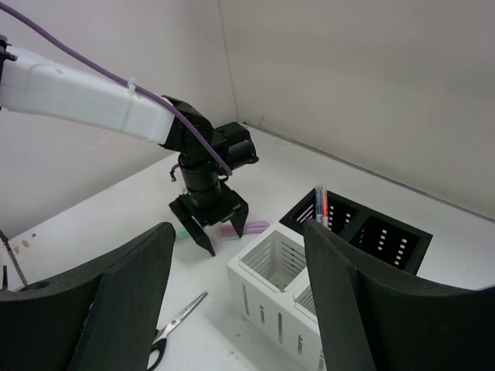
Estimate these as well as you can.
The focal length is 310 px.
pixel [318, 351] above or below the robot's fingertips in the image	Below.
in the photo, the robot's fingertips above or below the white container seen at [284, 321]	Above.
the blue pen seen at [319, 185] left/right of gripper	Right.
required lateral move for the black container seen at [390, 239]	Right.
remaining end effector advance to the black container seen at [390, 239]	15.0 cm.
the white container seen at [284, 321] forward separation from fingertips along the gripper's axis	3.1 cm.
